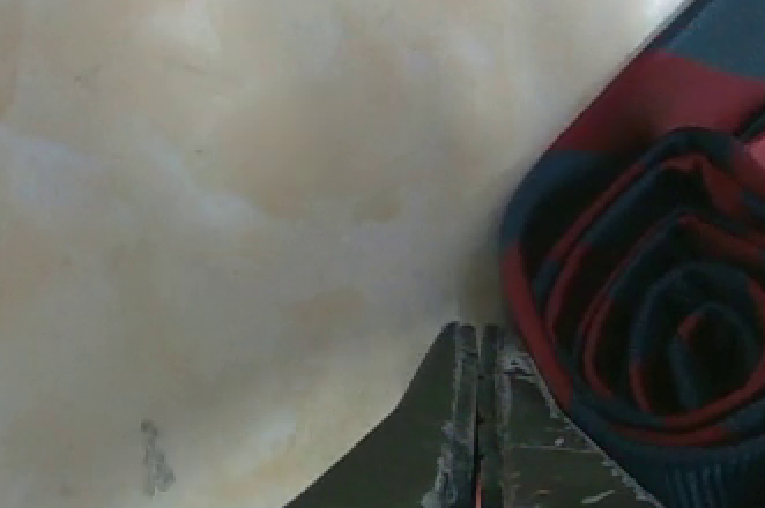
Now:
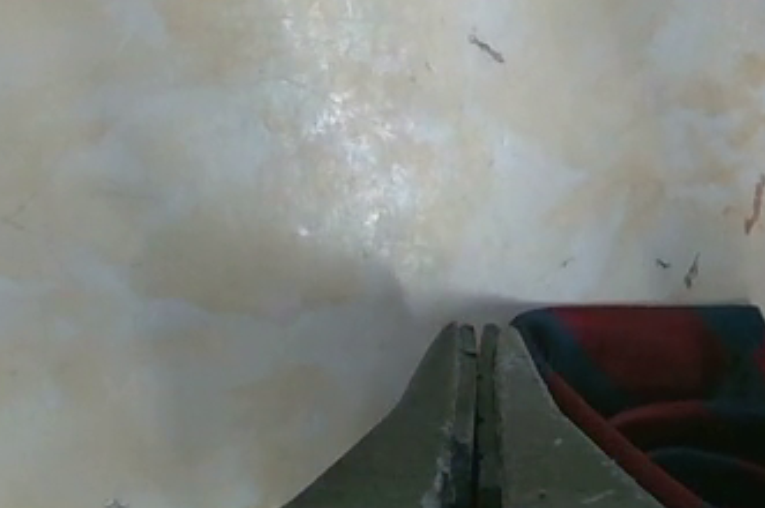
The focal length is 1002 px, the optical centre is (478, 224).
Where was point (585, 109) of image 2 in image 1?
[596, 56]
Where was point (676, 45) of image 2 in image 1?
[665, 8]
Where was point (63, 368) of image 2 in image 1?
[117, 261]
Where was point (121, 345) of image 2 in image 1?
[178, 241]
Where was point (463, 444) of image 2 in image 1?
on the gripper
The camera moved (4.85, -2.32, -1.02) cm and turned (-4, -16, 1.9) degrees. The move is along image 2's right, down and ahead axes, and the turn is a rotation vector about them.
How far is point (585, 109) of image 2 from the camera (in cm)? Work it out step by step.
Same point in image 1: (596, 56)
Lens distortion: small
Without the rotation = (596, 56) rotated by (4, 16, -1.9) degrees = (894, -42)
Disparity in x = 894 − 585 = 309 px
Pixels from centre = 894 − 478 = 416 px
Depth = (focal length × move right − pixels from centre × move ahead) / disparity = (1002 × 4.85 − 416 × (-1.02)) / 309 = (4859.7 − (-424.32)) / 309 = 5284.02 / 309 = 17.1 cm
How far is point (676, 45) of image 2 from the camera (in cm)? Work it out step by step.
Same point in image 1: (665, 8)
Lens distortion: small
Without the rotation = (665, 8) rotated by (4, 16, -1.9) degrees = (976, -104)
Disparity in x = 976 − 676 = 300 px
Pixels from centre = 976 − 478 = 498 px
Depth = (focal length × move right − pixels from centre × move ahead) / disparity = (1002 × 4.85 − 498 × (-1.02)) / 300 = (4859.7 − (-507.96)) / 300 = 5367.66 / 300 = 17.9 cm
